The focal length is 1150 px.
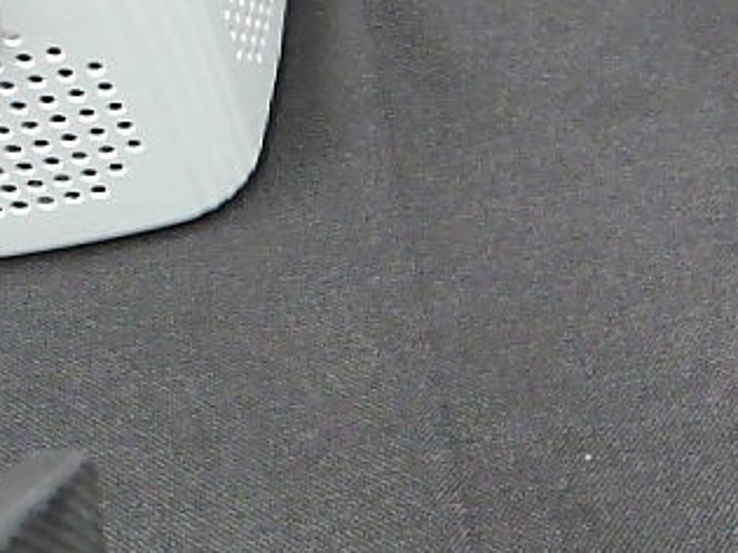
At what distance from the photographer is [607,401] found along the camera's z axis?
1.317 ft

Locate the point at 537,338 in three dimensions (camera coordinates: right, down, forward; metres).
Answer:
(0.062, 0.023, 0.422)

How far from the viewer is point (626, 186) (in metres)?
0.458

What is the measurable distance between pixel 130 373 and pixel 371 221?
0.110 m

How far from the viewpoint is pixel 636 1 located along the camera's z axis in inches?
20.66

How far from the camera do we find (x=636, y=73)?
495mm

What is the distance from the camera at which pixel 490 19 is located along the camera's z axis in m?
0.533

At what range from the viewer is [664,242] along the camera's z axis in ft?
1.439

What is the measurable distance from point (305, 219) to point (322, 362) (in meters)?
0.071

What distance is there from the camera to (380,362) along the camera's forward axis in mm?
428

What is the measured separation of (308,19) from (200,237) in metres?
0.136

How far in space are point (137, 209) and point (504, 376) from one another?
16.3 centimetres

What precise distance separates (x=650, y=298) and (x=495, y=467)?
0.089m

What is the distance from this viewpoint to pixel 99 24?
39.4 centimetres

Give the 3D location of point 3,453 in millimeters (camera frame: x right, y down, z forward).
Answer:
(-130, 63, 433)

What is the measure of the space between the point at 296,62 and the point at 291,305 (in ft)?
0.459

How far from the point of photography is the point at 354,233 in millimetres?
467

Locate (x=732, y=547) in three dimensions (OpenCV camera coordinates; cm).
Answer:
(11.5, 8.6, 36.3)
